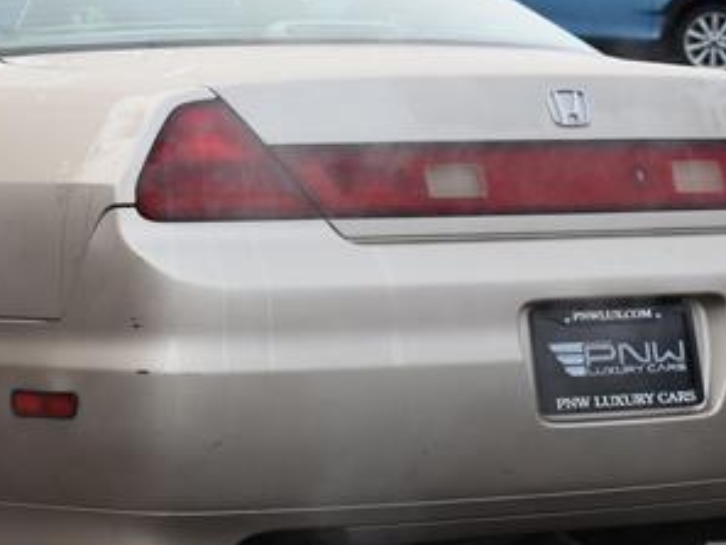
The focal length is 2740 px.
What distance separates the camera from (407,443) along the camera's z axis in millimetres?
4223

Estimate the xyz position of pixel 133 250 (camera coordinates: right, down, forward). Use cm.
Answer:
(-35, -3, 415)

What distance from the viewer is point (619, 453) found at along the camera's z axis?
442cm

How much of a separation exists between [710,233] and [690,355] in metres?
0.24

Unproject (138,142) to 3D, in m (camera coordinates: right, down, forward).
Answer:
(-0.35, -0.20, 4.24)

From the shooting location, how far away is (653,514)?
4.53 meters

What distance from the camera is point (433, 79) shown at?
447cm

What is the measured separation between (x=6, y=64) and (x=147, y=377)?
75 cm

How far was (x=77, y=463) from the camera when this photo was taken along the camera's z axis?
422 centimetres

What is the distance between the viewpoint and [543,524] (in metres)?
4.43

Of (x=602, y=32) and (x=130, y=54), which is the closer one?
(x=130, y=54)

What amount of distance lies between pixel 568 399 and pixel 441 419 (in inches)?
10.0

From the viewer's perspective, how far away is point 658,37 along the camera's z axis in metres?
24.4

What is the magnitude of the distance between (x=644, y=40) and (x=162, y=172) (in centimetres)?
2062

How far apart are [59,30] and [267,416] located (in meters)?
1.04

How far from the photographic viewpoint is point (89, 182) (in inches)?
167

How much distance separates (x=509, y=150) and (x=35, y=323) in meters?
0.83

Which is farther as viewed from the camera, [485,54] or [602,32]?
[602,32]

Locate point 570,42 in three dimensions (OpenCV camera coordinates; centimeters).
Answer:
(41, -46, 547)

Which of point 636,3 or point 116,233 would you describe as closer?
point 116,233

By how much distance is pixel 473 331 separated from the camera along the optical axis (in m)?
4.30
